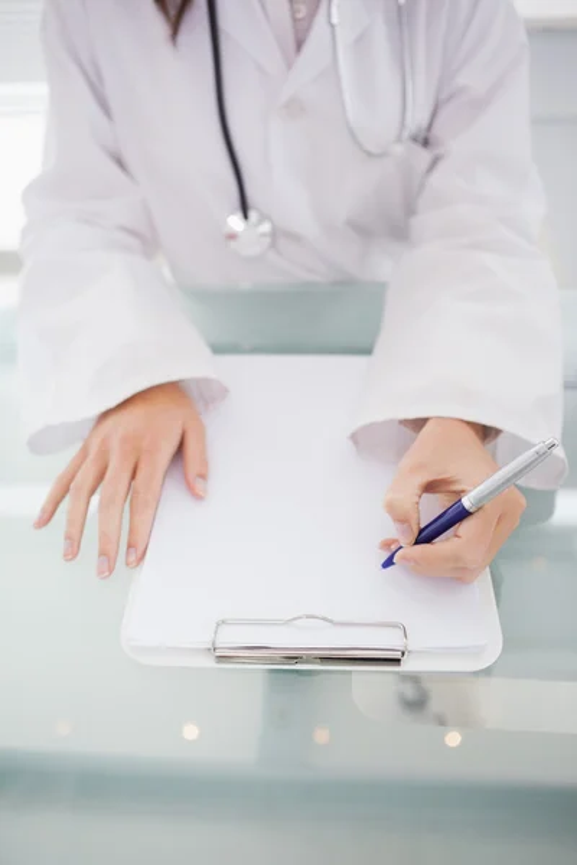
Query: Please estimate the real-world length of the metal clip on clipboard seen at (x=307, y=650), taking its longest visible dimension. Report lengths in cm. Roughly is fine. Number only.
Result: 11
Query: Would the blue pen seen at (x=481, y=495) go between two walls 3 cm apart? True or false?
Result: true
